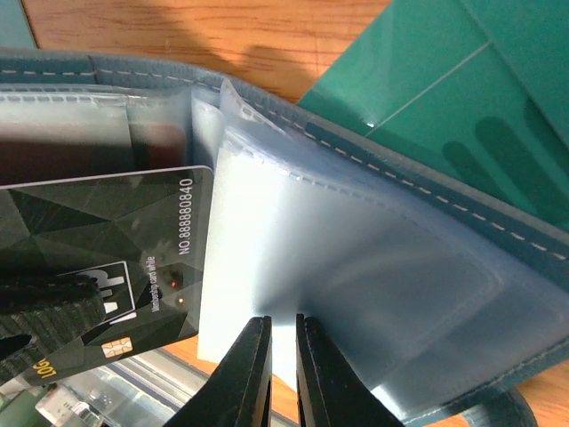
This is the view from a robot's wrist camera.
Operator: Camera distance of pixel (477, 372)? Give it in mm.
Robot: 72 mm
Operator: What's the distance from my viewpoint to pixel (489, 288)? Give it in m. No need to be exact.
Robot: 0.06 m
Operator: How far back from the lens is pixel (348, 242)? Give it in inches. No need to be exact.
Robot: 3 in
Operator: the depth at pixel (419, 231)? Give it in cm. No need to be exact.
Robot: 6 cm
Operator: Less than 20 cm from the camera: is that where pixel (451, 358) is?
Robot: yes
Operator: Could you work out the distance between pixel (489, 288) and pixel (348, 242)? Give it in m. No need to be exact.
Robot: 0.03 m
